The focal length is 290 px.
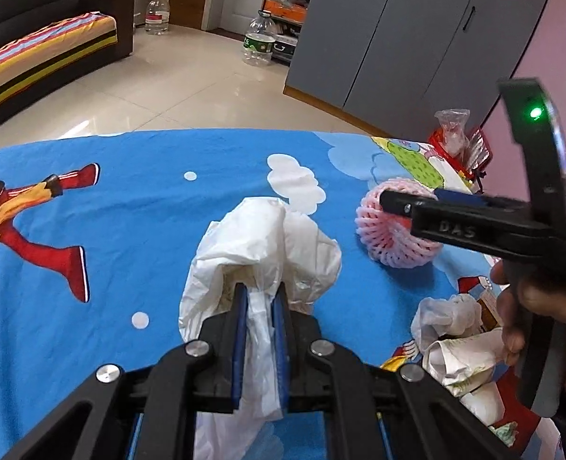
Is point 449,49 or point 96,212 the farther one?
point 449,49

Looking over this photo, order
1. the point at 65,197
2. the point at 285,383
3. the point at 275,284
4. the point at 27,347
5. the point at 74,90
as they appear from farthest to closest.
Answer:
the point at 74,90 → the point at 65,197 → the point at 27,347 → the point at 275,284 → the point at 285,383

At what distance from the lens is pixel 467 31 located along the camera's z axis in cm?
103.2

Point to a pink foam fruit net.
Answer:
(391, 242)

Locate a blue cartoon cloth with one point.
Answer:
(73,336)

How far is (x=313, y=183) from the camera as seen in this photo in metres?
0.307

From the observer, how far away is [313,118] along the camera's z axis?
1.647 m

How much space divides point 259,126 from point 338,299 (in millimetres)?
1371

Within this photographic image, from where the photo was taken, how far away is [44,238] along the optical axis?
0.182 meters

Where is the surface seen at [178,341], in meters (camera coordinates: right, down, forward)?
(-0.069, 0.075, 0.175)

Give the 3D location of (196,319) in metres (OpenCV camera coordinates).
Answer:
(-0.035, 0.037, 0.113)

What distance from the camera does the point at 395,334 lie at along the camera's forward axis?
0.222m

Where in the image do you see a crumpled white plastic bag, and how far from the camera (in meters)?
(262,250), 0.111 meters

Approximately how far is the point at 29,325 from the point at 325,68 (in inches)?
69.91

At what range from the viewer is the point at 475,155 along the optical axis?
1.290 meters

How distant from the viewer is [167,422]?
0.154ft

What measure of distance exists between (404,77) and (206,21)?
215.1 cm

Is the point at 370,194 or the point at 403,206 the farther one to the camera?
the point at 370,194

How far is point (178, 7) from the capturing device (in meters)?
2.261

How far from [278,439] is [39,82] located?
191.4 centimetres
